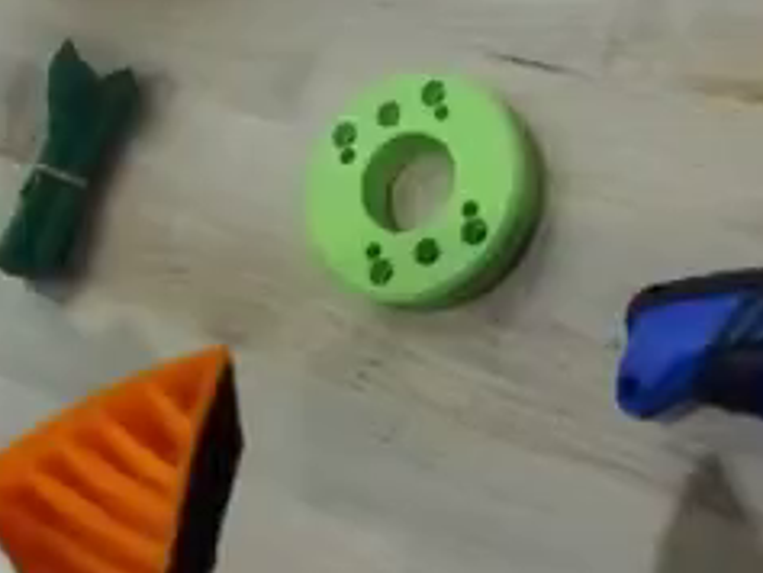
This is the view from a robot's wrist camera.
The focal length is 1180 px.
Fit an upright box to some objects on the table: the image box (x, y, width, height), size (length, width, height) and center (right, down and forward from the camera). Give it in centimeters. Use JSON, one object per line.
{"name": "green plastic ring", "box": [306, 74, 235, 235], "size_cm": [9.0, 8.5, 2.2], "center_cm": [1.8, -3.3, 43.7]}

